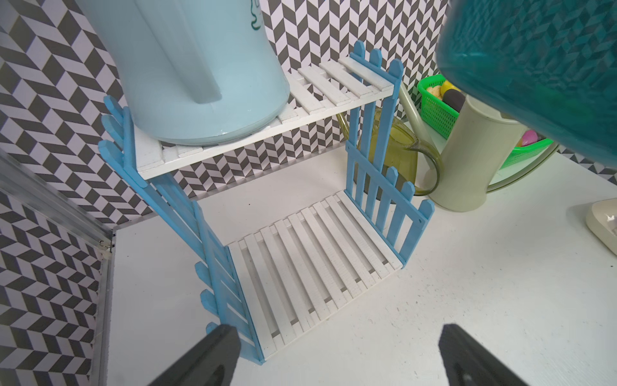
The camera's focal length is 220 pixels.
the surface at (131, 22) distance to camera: 12.9 centimetres
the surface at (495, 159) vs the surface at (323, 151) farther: the surface at (323, 151)
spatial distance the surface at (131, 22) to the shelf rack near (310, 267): 37.7 centimetres
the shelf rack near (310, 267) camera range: 42.1 centimetres
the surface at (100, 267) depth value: 45.5 centimetres
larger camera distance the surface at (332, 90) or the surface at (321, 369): the surface at (321, 369)
